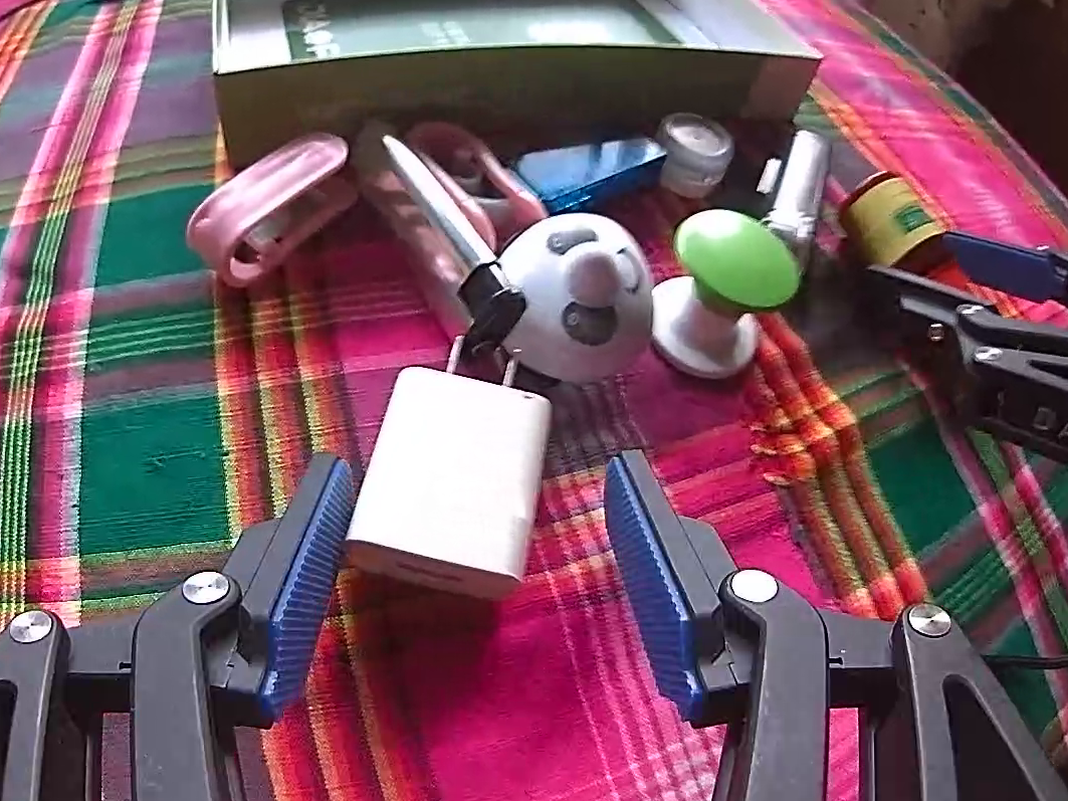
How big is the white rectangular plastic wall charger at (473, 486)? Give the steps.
Physical size ≈ 3.0 cm
Edges: (369, 464), (537, 501)
Size in the image = √((537 − 369)² + (501 − 464)²) = 172 px
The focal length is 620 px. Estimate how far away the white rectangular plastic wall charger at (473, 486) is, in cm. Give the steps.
Distance from the camera = focal length × physical size / size in the image = 620 × 3.0 / 172 = 10.8 cm
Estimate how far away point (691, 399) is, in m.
0.151
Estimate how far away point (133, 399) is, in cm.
13.3
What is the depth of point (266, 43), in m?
0.235
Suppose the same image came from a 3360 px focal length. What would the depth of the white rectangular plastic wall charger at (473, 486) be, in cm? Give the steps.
Distance from the camera = focal length × physical size / size in the image = 3360 × 3.0 / 172 = 58.6 cm
